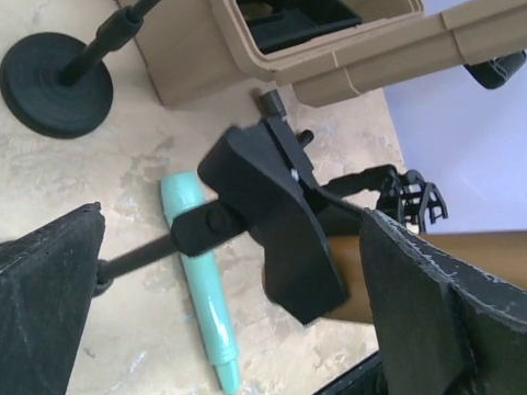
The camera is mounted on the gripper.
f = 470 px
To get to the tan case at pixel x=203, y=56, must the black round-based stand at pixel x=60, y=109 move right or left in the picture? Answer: right
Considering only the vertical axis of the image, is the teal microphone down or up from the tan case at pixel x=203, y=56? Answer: down
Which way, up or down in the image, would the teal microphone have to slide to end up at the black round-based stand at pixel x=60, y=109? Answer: up
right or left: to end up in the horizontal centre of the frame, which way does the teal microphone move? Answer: right
